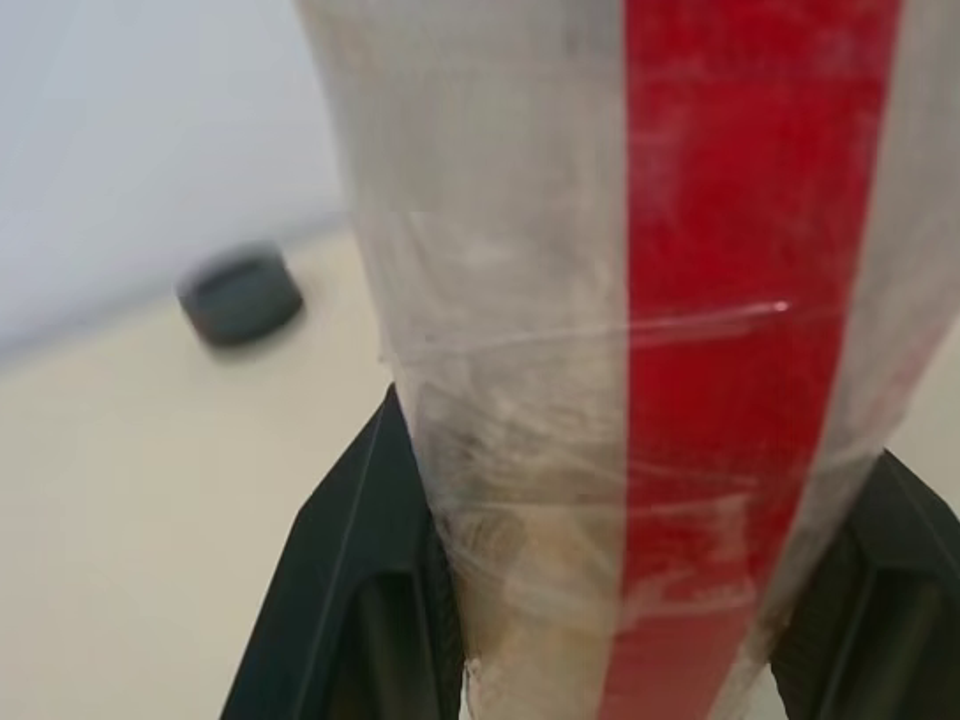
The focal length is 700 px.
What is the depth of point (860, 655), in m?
0.06
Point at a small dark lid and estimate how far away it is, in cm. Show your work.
Location: (249, 309)
Endpoints: (191, 323), (290, 273)
Size in pixels = √((290 - 191)² + (323 - 273)²) = 111 px
Real size ≈ 6.4 cm
Distance from the camera = focal length × real size / size in pixels = 700 × 6.4 / 111 = 40.4 cm
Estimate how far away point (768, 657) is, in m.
0.07
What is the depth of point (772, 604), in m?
0.07
